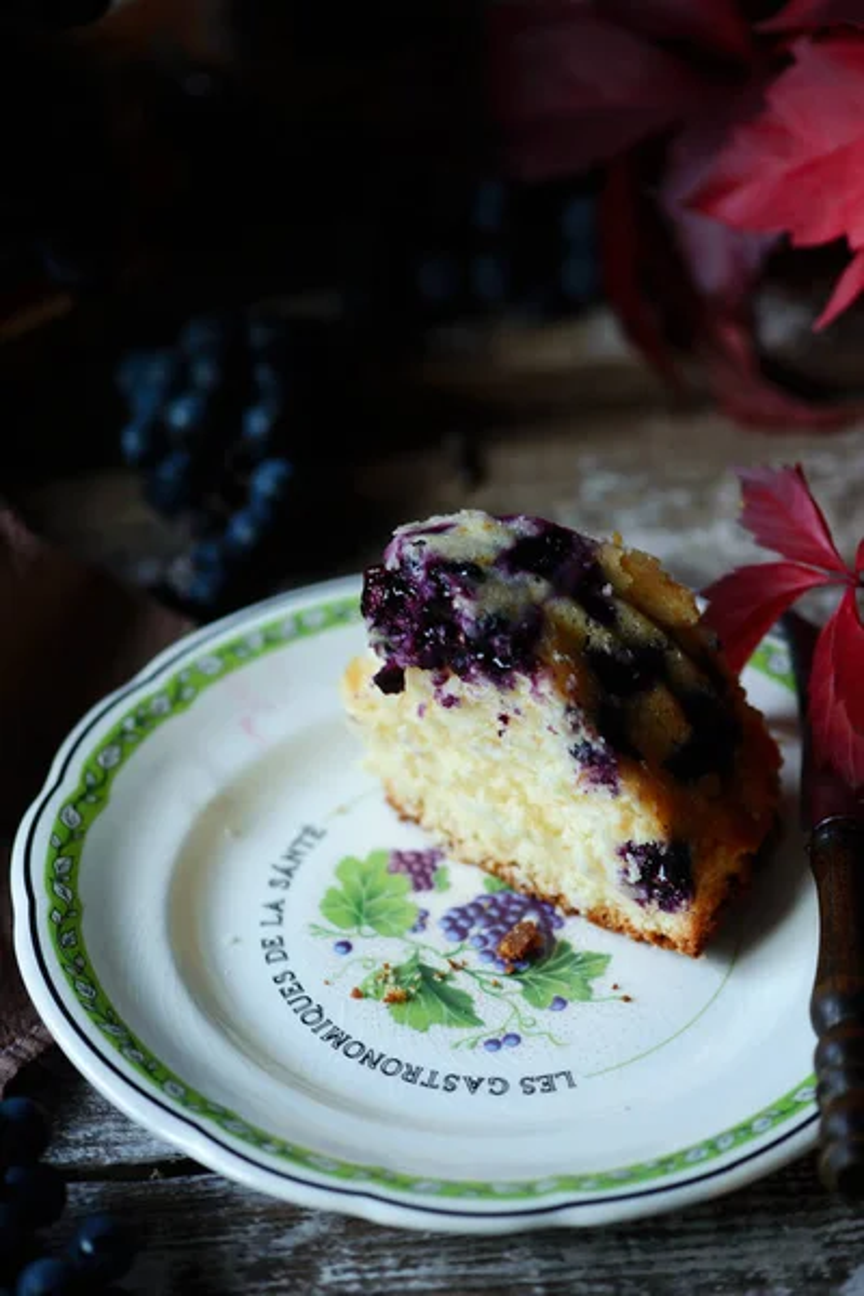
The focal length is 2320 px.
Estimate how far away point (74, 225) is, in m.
0.73
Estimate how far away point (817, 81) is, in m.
0.60
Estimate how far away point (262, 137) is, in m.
0.82
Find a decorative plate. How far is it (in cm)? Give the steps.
Position in the image: (344, 910)
Opposite edges: (33, 813), (804, 1150)
Span in the image = sqrt((804 - 33)^2 + (1150 - 813)^2) = 841 px
Physical span: about 19.5 cm
Depth = focal length * physical span / span in the image = 2320 * 19.5 / 841 = 53.8 cm
